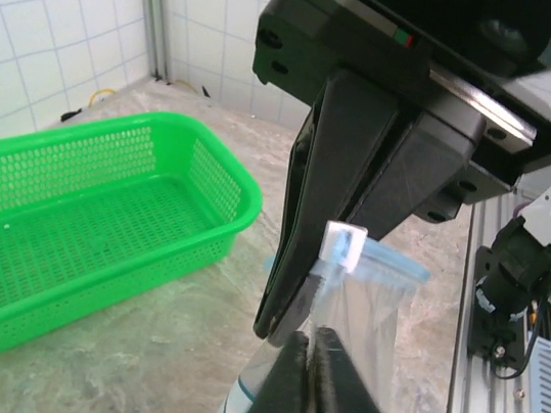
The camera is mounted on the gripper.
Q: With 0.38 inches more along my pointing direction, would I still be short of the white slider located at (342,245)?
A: yes
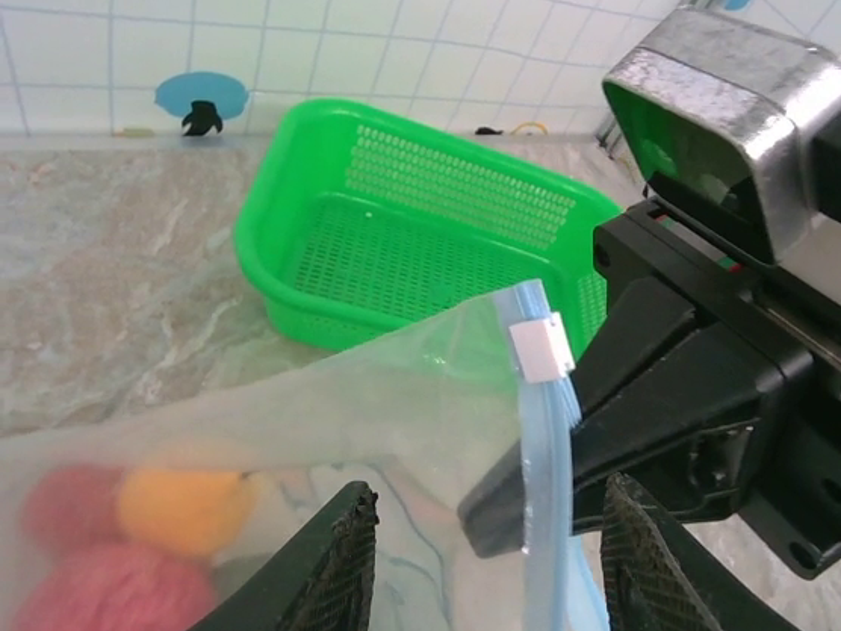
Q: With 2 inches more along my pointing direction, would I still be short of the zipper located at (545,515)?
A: no
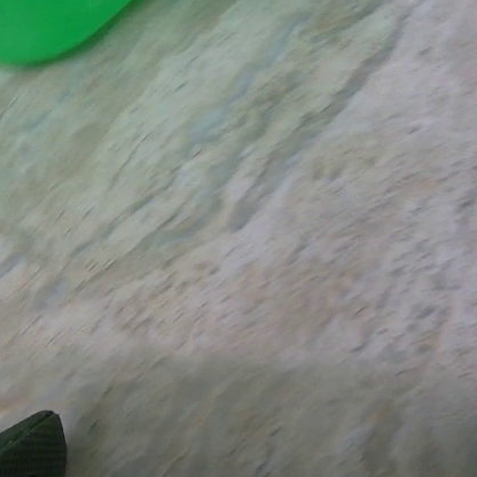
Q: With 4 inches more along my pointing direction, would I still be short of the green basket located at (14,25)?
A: no
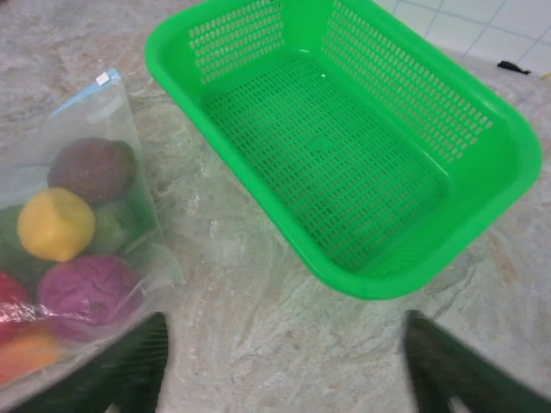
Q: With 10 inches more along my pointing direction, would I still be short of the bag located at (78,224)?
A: no
